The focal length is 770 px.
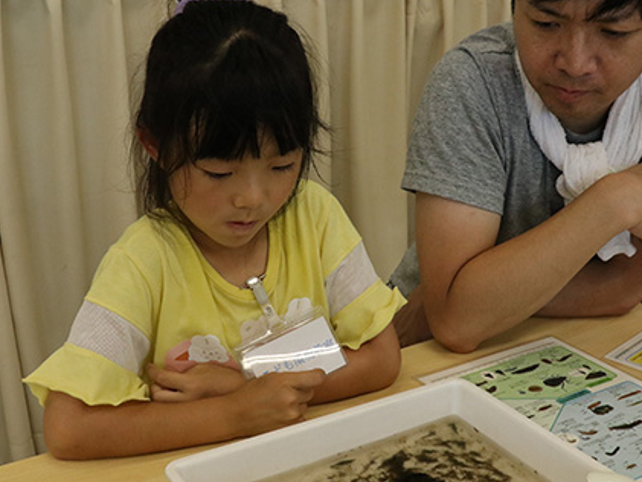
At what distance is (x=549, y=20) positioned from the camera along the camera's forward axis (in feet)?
3.36

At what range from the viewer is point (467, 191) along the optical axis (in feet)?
3.82

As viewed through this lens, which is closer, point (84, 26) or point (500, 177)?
point (500, 177)

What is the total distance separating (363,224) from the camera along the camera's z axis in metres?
2.52

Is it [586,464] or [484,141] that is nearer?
[586,464]

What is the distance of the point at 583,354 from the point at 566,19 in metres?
0.47

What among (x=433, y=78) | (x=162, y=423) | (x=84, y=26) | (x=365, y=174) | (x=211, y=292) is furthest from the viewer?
(x=365, y=174)

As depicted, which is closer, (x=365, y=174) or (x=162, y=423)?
(x=162, y=423)

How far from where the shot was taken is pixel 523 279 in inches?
43.3

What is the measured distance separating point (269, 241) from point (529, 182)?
47 cm

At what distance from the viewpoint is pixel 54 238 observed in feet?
6.72

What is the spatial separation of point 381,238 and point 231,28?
5.51ft

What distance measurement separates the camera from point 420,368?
1.09 m

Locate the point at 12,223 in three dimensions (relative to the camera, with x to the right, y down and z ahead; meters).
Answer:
(-0.78, -0.04, 1.94)

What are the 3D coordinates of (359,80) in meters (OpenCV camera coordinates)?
(0.12, -0.49, 2.34)

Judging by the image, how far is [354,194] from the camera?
8.15 feet

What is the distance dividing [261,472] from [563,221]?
0.59 metres

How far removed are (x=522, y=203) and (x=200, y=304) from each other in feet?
1.92

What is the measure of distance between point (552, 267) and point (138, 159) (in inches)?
24.2

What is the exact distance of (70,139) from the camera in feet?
6.45

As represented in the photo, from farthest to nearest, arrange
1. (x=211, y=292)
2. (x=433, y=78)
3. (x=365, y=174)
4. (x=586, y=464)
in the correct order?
(x=365, y=174) → (x=433, y=78) → (x=211, y=292) → (x=586, y=464)

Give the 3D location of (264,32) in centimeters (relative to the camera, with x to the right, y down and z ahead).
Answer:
(-7, -25, 93)

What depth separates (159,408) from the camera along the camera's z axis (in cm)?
89
